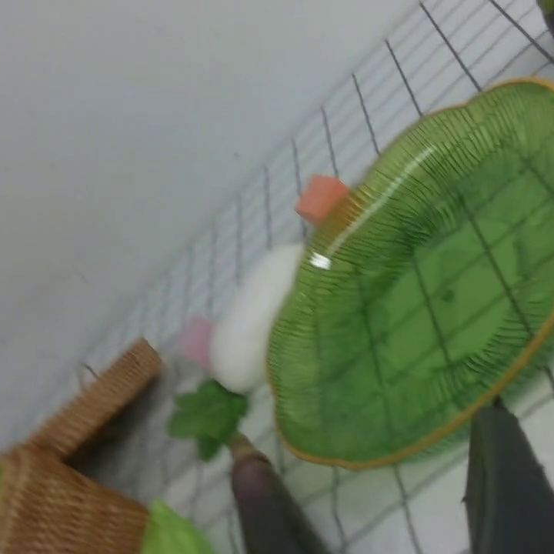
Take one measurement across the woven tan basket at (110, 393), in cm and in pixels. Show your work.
Actual size ≈ 3.4 cm
Edges: (84, 390), (109, 418)
Size in the image = √((109 - 84)² + (418 - 390)²) = 38 px
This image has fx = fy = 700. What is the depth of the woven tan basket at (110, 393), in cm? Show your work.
Depth = focal length × actual size / size in the image = 700 × 3.4 / 38 = 62.6 cm
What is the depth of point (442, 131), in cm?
46.4
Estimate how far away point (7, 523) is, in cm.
46.9
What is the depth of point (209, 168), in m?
0.835
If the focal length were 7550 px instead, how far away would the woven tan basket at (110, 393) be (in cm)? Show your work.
Depth = focal length × actual size / size in the image = 7550 × 3.4 / 38 = 675.5 cm
